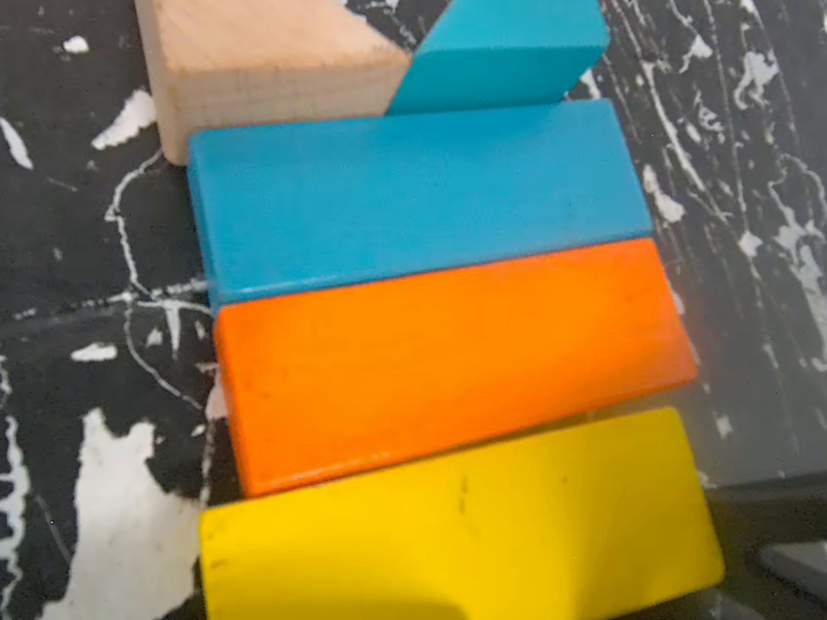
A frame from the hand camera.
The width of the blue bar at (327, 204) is 0.024 m.
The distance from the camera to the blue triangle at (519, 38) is 0.095 m.
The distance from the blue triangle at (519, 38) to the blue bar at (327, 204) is 0.038 m.
